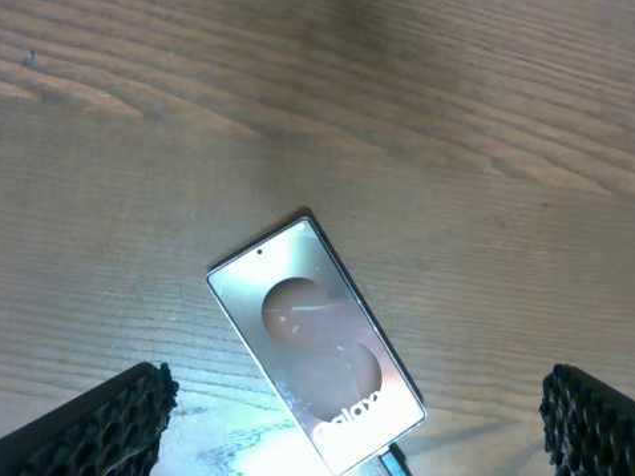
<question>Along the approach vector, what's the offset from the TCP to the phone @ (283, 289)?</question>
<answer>16.5cm.</answer>
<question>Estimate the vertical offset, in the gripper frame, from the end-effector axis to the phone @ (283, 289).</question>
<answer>You'd move 8.1cm down.</answer>
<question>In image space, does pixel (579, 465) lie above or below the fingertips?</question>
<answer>Pixel (579, 465) appears below the fingertips in the shot.</answer>
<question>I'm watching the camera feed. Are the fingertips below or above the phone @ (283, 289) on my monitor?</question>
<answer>In the photo, the fingertips are below the phone @ (283, 289).</answer>
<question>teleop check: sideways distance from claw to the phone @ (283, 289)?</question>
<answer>4.9cm to the left, roughly.</answer>
